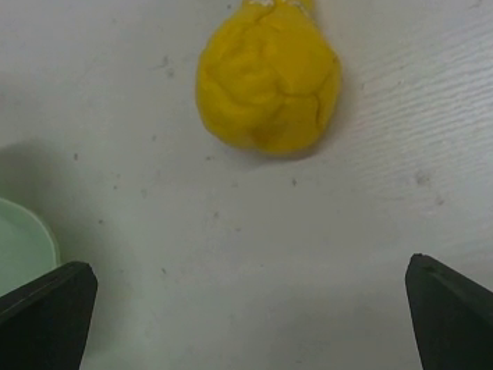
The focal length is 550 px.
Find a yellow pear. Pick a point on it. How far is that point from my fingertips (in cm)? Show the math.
Where the fingertips would meet: pixel (248, 272), depth ≈ 14.9 cm
Yellow pear: pixel (268, 77), depth ≈ 20.8 cm
Forward = object depth − fingertip depth = 20.8 − 14.9 = 5.9 cm
Right of the fingertips ≈ 0.5 cm
Down from the fingertips ≈ -6.6 cm
Straight-line distance = √(forward² + right² + down²) = √(5.9² + 0.5² + (-6.6)²) = 8.9 cm
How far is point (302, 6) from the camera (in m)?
0.242
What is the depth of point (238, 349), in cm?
27.9
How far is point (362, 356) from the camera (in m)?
0.257
